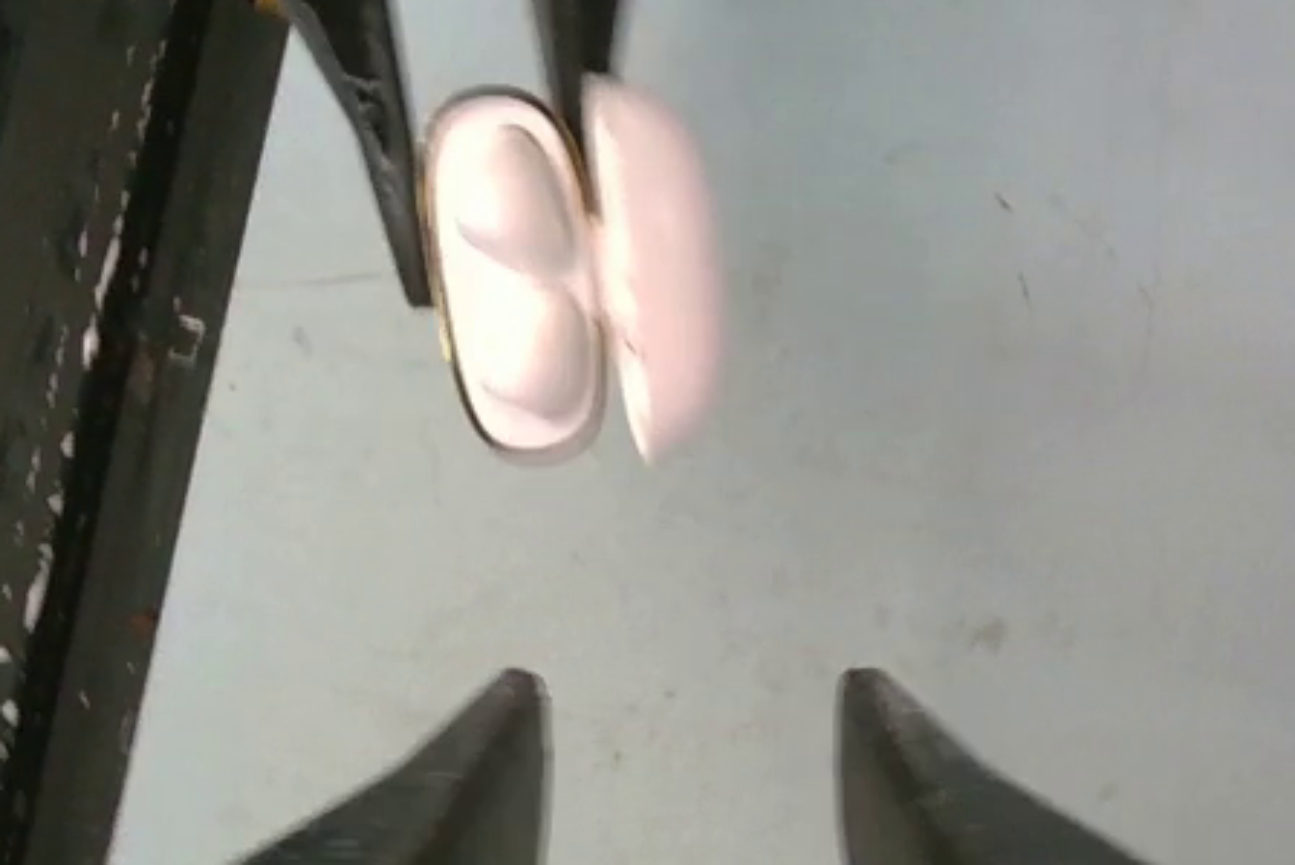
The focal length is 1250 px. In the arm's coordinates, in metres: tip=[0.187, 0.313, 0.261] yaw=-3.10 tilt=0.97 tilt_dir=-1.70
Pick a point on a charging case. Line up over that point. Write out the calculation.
Charging case: at (576, 264)
Spot straight below the gripper: (511, 659)
Offset right in the picture ≈ -0.009 m (measured parallel to the ground, though from here the point appears right of the landing spot)
Offset up in the picture ≈ 0.060 m
Picture right, in the arm's axes = (cos(yaw), sin(yaw)) = (cos(-3.10), sin(-3.10)) = (-0.999, -0.042)
Picture up, in the arm's axes = (-sin(yaw), cos(yaw)) = (0.042, -0.999)
Move = offset right · picture right + offset up · picture up = -0.009 · (-0.999, -0.042) + 0.060 · (0.042, -0.999) = (0.012, -0.060) m
New position = tip + move = (0.187, 0.313) + (0.012, -0.060) = (0.199, 0.253) m
Length of the move = √(0.012² + (-0.060)²) = 0.061 m
Lined up before the move (within 0.02 m)? 0.061 ≥ 0.02, so no
